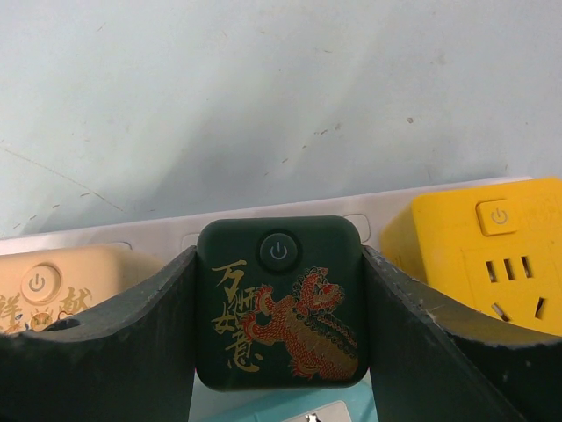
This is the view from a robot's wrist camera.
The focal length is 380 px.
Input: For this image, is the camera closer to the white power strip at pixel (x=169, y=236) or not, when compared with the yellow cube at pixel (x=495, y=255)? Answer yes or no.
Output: no
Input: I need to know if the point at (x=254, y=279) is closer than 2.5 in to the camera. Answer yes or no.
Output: no
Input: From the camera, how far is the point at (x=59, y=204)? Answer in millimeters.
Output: about 237 mm
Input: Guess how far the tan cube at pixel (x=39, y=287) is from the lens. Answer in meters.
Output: about 0.133 m
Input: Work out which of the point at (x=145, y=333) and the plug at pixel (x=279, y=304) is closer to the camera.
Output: the point at (x=145, y=333)
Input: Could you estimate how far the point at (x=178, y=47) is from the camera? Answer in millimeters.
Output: about 264 mm
